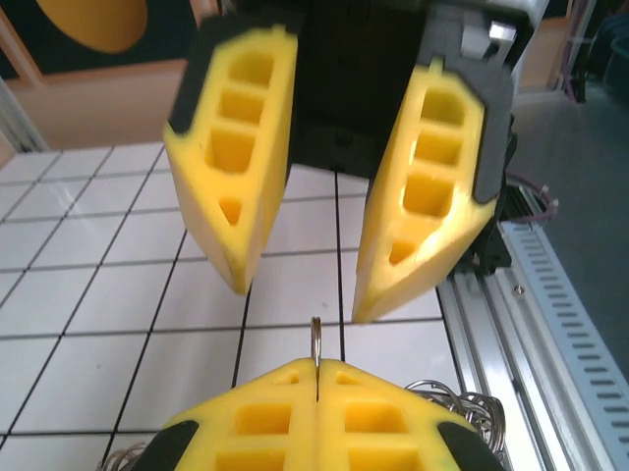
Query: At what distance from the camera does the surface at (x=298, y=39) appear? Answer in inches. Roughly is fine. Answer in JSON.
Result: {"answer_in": 4}
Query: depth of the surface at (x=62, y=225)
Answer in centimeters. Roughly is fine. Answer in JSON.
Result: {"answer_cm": 55}
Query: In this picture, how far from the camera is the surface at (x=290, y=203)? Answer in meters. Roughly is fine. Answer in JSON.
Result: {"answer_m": 0.53}
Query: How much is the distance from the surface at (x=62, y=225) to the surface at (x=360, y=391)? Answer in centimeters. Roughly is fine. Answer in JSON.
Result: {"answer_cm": 60}
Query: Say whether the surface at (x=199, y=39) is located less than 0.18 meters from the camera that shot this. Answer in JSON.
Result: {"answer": true}
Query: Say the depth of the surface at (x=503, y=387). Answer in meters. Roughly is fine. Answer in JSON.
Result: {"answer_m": 0.32}
